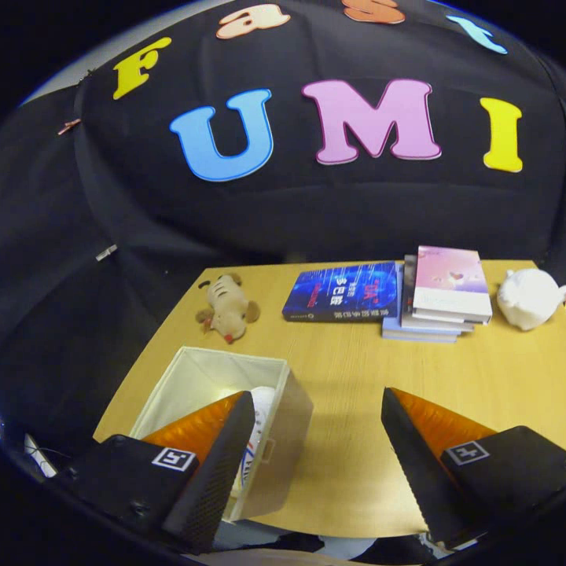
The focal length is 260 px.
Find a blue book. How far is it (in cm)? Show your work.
Location: (343, 292)
Edge pixels: (289, 294), (399, 291)
Span in pixels = sqrt((399 - 289)^2 + (294 - 291)^2) = 110 px
Actual span ≈ 27.1 cm
Distance = focal length * actual span / span in pixels = 260 * 27.1 / 110 = 64.1 cm
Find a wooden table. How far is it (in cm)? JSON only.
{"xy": [358, 370], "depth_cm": 48.1}
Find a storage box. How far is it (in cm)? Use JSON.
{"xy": [178, 386], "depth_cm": 35.8}
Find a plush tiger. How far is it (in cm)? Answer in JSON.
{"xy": [227, 309], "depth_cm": 61.9}
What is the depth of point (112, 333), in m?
0.81
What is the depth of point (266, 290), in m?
0.77
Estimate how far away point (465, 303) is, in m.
0.45
